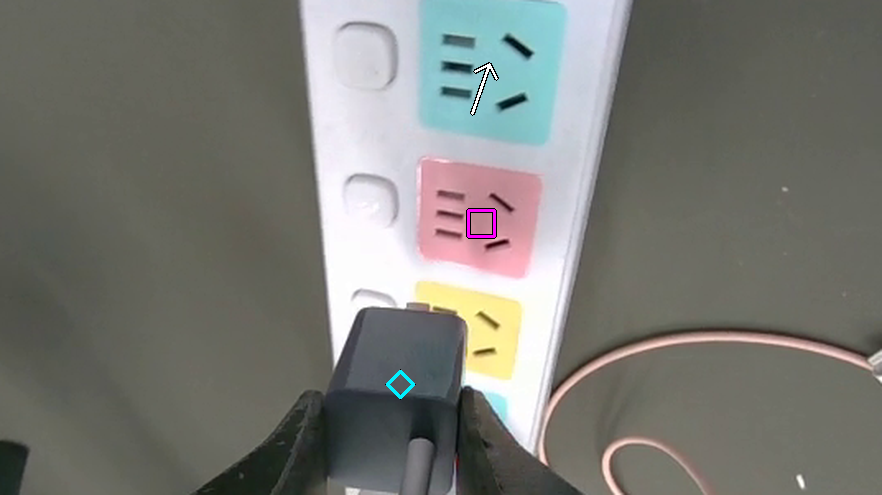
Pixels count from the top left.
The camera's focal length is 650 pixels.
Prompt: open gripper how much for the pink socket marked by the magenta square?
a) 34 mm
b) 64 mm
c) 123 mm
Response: a) 34 mm

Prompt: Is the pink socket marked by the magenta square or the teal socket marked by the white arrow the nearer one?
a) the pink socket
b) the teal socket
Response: b) the teal socket

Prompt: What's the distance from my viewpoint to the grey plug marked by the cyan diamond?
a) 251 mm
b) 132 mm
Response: b) 132 mm

